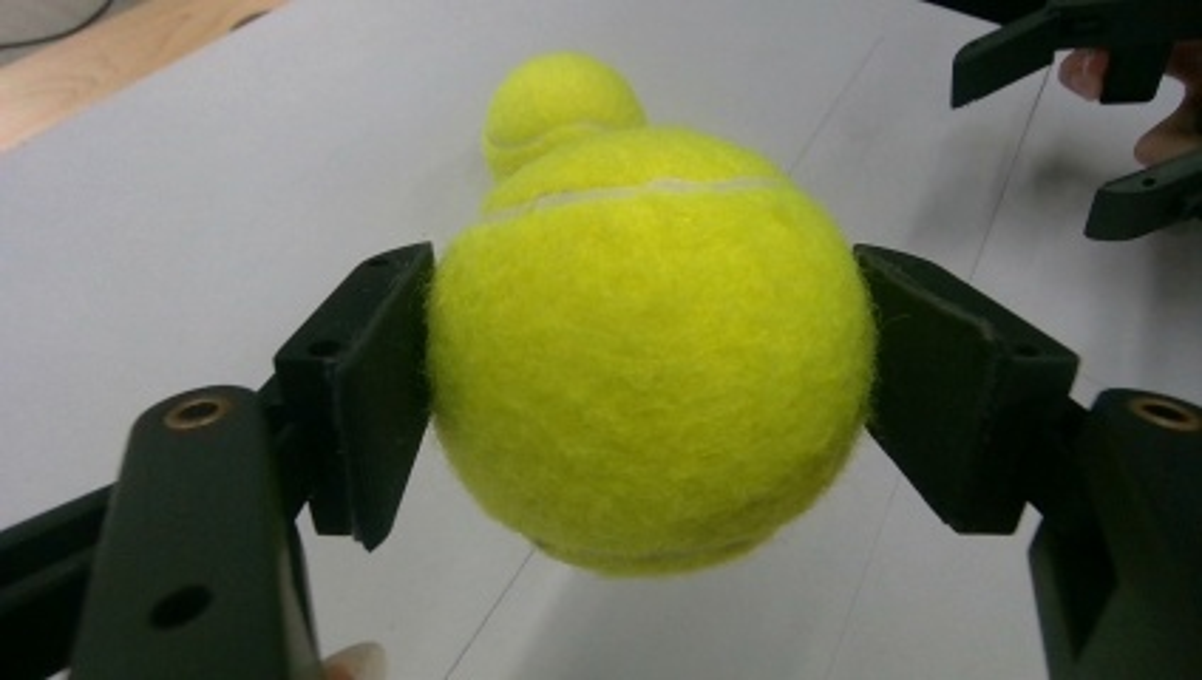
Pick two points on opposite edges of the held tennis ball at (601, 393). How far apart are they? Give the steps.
Actual size ≈ 6.7 cm
Opposite edges: (519, 533), (745, 150)
Apparent size = √((745 - 519)² + (533 - 150)²) = 445 px
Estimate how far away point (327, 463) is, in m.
0.078
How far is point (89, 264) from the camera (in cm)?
24.2
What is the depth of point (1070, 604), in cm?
6.9
